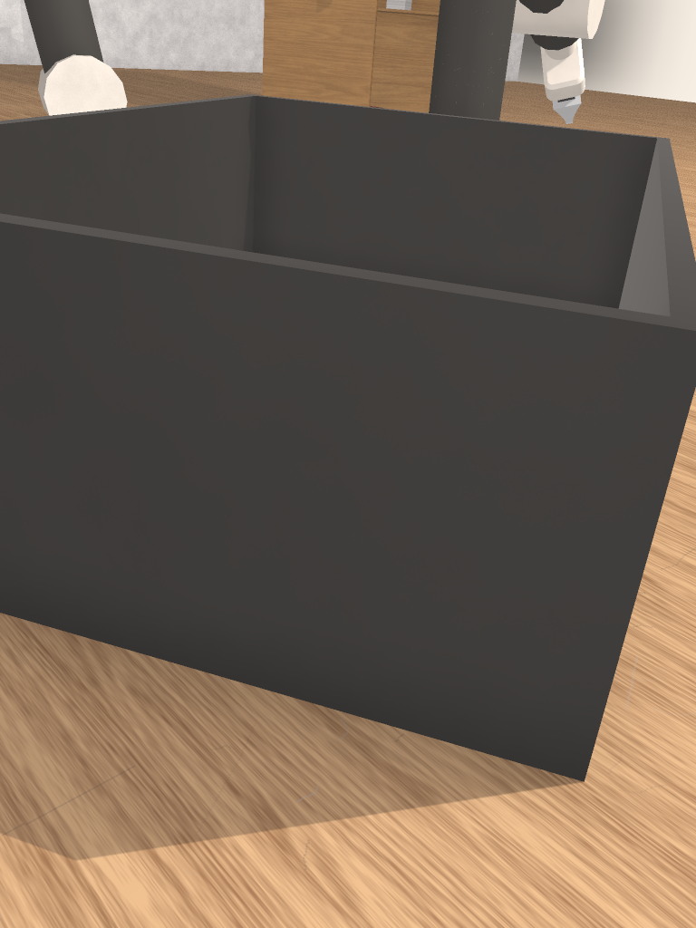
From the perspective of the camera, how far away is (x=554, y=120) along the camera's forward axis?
2.922 m

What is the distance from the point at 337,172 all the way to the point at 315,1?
4.319 ft

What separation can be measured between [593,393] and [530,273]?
60.4 cm

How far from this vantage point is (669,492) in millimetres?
511

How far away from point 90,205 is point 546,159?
412mm

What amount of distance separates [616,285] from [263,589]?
60.0 centimetres

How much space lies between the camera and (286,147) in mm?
837

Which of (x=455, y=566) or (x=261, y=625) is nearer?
(x=455, y=566)

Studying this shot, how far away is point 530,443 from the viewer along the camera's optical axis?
25.6 cm

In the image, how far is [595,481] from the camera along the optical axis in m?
0.255

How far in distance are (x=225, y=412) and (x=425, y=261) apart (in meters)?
0.598

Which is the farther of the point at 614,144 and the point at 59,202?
the point at 614,144

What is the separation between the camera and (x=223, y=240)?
82.2 cm

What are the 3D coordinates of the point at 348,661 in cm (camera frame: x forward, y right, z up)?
(31.5, 0.0, -7.4)

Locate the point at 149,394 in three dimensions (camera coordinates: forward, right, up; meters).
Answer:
(0.292, -0.069, 0.024)

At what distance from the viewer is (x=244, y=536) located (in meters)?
0.306

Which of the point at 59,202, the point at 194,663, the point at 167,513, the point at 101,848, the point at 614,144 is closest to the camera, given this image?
the point at 101,848

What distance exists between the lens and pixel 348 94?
195.8 cm

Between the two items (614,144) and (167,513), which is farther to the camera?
(614,144)

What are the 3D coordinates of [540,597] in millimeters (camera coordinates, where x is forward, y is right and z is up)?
(278, 64, -44)

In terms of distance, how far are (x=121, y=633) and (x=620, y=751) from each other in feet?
0.664

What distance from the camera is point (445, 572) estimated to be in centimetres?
28.5

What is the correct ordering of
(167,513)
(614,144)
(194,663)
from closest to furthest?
(167,513), (194,663), (614,144)
